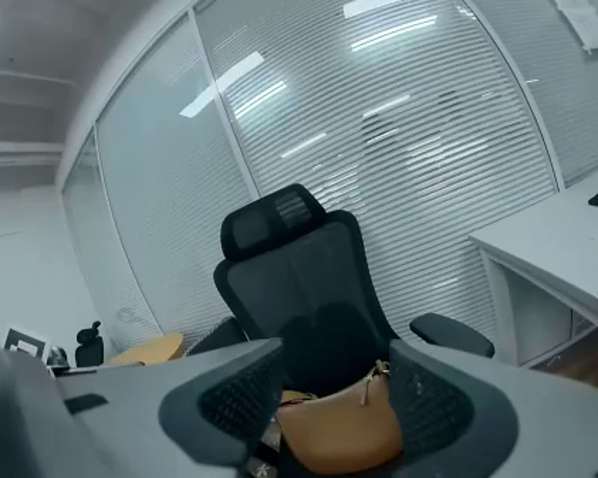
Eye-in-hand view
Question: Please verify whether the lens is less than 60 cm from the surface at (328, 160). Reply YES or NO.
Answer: NO

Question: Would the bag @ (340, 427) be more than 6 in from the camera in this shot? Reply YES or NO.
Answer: YES

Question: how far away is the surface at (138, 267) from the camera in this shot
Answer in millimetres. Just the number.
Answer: 1193

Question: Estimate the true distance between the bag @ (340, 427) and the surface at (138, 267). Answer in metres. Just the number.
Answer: 1.373

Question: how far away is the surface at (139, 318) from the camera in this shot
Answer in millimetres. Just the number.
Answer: 1278

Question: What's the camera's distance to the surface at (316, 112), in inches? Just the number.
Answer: 27.1

